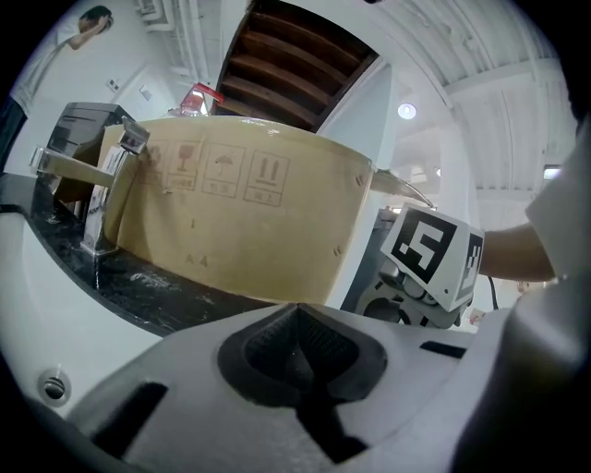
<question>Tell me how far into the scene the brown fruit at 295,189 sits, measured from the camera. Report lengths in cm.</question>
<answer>Not found</answer>
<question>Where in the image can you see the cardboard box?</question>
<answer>248,218</answer>
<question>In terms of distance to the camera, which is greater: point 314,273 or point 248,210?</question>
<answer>Point 314,273</answer>
